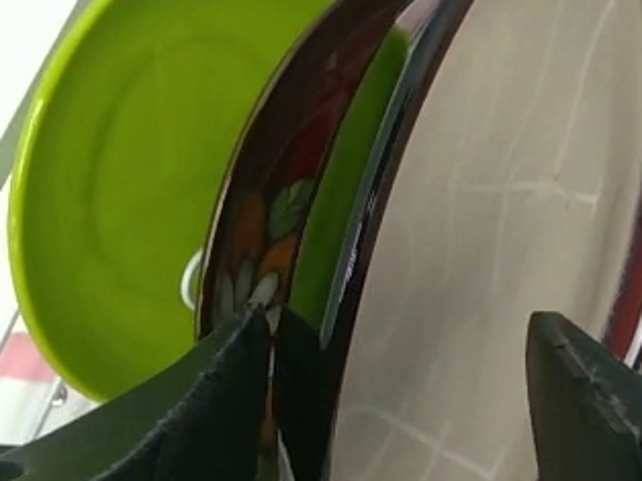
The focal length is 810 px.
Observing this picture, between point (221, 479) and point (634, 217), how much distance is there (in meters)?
0.170

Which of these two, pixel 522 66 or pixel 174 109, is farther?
pixel 174 109

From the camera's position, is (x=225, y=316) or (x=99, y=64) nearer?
(x=225, y=316)

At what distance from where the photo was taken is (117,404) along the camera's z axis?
0.102m

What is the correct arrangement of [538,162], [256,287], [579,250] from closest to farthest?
[256,287] < [538,162] < [579,250]

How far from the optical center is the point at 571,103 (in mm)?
194

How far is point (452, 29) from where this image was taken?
0.114m

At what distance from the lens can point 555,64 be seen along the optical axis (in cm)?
18.0

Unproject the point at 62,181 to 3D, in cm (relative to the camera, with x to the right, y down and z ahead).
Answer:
(-6.3, -1.5, 20.7)

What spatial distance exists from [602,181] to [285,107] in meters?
0.101

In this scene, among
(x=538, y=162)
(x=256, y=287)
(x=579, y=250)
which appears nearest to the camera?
(x=256, y=287)

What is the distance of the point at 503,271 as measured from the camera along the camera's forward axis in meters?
0.187

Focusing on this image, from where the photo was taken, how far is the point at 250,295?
0.167 m

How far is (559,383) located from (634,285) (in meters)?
0.138

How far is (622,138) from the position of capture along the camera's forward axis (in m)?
0.222

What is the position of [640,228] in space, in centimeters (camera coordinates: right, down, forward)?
(9.9, -0.4, 23.9)

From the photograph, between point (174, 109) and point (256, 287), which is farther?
point (174, 109)

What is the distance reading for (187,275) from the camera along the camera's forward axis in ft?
0.802

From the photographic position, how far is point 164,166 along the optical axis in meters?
0.236

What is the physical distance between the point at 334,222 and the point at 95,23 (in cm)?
11.0

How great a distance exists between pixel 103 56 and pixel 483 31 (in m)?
0.101

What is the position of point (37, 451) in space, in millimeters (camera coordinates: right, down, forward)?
(-29, 22, 88)

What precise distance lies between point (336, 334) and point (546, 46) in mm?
97
